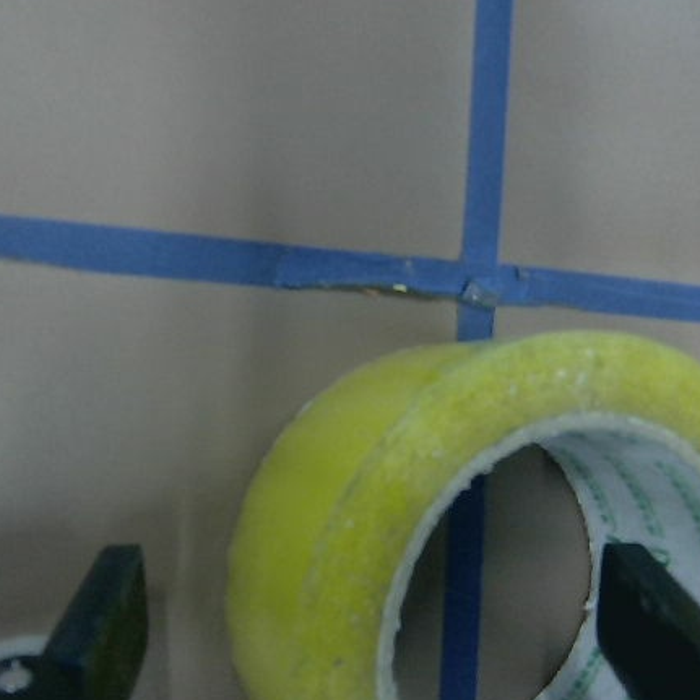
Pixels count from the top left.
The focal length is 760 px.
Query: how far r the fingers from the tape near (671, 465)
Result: 63 millimetres
